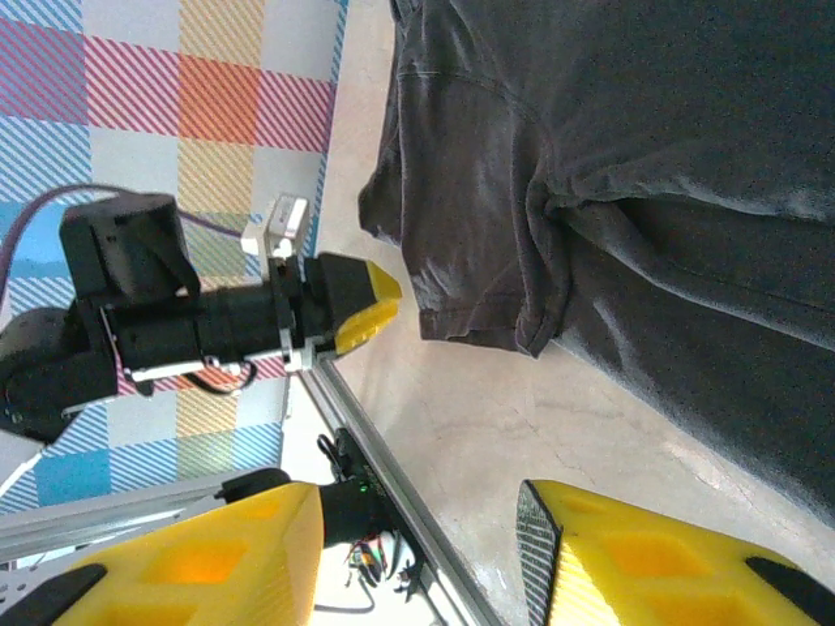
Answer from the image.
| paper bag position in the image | not in the image |
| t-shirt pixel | (626, 157) |
